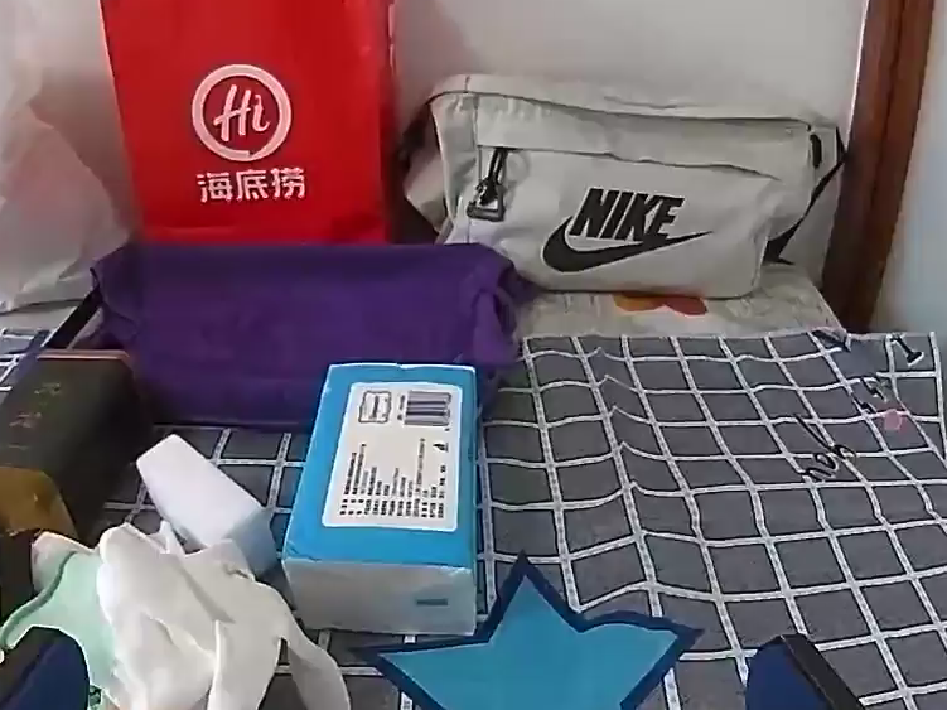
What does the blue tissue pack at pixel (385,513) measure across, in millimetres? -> 90 millimetres
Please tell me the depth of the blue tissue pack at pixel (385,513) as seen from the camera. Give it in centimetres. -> 36.9 centimetres
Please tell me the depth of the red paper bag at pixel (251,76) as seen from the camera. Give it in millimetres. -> 578 millimetres
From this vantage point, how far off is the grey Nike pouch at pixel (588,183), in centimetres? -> 60.4 centimetres
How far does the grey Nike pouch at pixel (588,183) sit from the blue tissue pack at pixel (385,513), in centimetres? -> 36.7 centimetres
